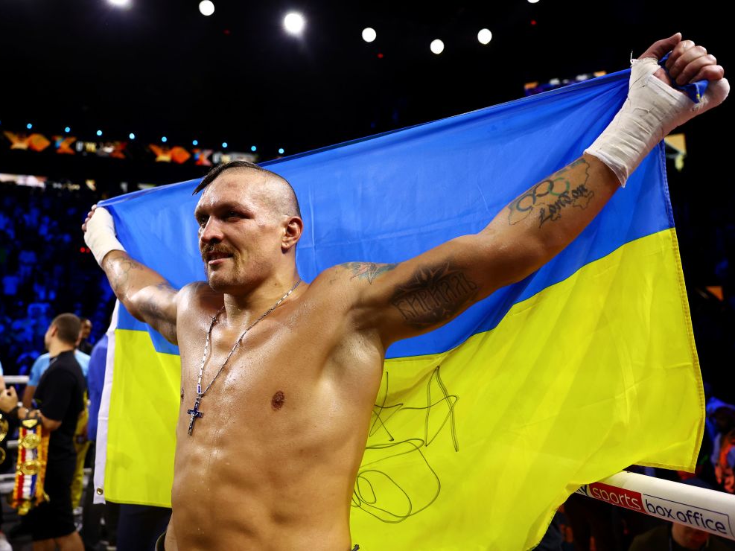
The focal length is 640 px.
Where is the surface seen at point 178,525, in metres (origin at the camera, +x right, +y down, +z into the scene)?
(-0.46, 0.60, 1.54)

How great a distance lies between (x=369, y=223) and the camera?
209cm

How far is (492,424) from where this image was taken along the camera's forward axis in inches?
68.9

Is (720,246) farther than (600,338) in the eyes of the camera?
Yes

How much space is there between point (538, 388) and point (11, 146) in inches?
407

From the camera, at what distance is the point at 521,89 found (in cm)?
736

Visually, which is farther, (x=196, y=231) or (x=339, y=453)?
(x=196, y=231)

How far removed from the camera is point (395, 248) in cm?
203

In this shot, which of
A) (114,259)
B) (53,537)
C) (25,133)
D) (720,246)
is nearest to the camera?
(114,259)

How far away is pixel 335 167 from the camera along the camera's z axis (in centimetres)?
219

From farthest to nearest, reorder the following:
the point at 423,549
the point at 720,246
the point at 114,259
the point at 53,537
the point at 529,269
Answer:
the point at 720,246 > the point at 53,537 > the point at 114,259 > the point at 423,549 > the point at 529,269

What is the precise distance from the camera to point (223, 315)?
5.88 ft

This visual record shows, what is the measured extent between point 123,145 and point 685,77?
10.1 metres

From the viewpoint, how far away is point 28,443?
369cm

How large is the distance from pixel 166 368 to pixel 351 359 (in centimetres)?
117

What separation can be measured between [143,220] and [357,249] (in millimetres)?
1042

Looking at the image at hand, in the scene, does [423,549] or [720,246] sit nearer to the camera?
[423,549]

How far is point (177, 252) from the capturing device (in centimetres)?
250

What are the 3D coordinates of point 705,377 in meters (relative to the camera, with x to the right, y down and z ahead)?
(3.84, 1.16, 7.34)

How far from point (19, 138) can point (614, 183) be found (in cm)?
1042

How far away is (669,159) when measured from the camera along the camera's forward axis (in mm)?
7756

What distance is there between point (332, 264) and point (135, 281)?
0.73 m

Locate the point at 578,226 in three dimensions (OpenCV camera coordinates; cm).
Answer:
(47, -11, 144)
